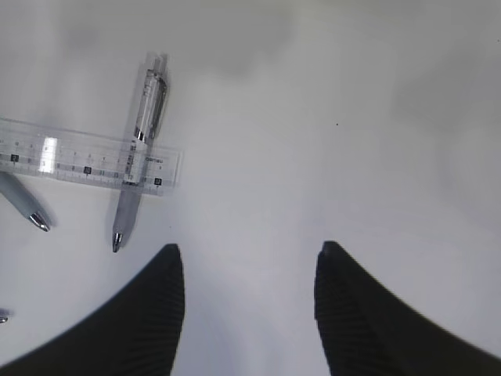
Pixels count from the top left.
For a narrow frame that holds only half the photo, left or right, which half should go in so the ruler seen at (34, 149) is excluded?
Options: left | right
-> right
From the camera's perspective, should a hand pushing the ruler seen at (34, 149) sideways toward the gripper start on its left or right side?
Options: left | right
-> left
If you push the grey pen seen at (12, 189) toward the centre of the photo, on which side of it are you, left or right?
Options: left | right
-> left
